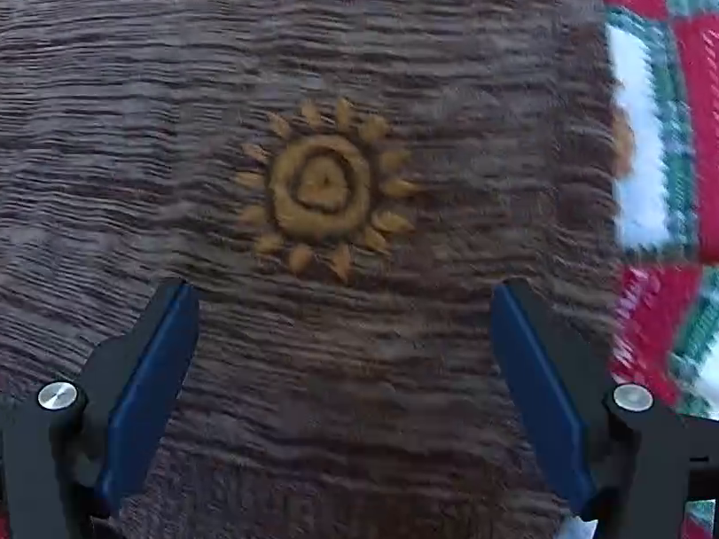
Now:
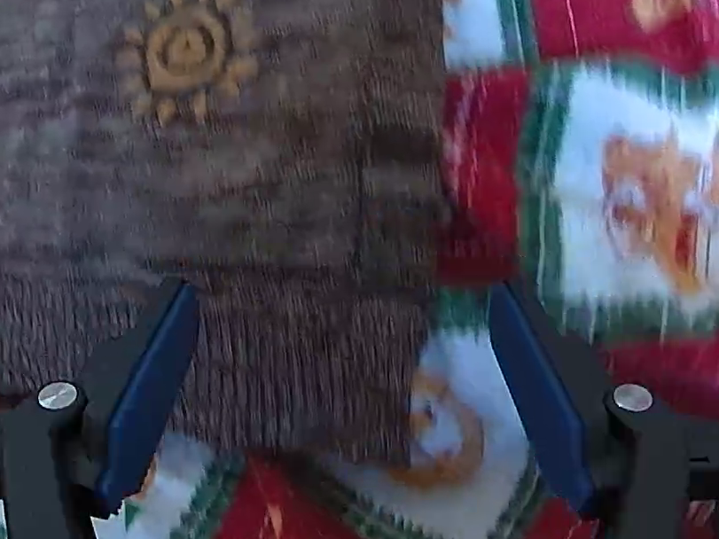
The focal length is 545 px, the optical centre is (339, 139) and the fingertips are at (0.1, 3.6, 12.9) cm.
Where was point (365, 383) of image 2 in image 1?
out of view
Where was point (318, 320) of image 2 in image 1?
[463, 508]
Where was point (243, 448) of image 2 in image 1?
out of view
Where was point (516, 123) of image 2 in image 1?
[679, 320]
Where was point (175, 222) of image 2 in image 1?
[306, 390]
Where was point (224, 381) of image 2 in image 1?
out of view
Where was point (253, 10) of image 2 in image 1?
[407, 149]
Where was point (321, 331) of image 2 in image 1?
[465, 519]
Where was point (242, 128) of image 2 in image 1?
[393, 295]
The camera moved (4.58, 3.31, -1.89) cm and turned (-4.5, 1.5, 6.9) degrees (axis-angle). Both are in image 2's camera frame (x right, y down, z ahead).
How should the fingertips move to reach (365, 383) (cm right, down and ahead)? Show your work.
Same point in image 1: out of view, so can't triangulate
Estimated depth ≈ 13.9 cm
Right of the camera ≈ 0.7 cm
Down from the camera ≈ 6.7 cm
Offset = (right, down, depth) - fingertips = (0.7, 6.7, 13.9) - (0.1, 3.6, 12.9) = (0.6, 3.1, 1.0) cm
Between the fingers? no
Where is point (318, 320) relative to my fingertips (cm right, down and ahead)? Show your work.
Same point in image 1: (463, 508)
Lens distortion: too large to triangulate
Estimated depth ≈ 14.5 cm
Right of the camera ≈ -0.6 cm
Down from the camera ≈ 5.0 cm
Offset = (right, down, depth) - fingertips = (-0.6, 5.0, 14.5) - (0.1, 3.6, 12.9) = (-0.7, 1.4, 1.6) cm
Between the fingers? maybe
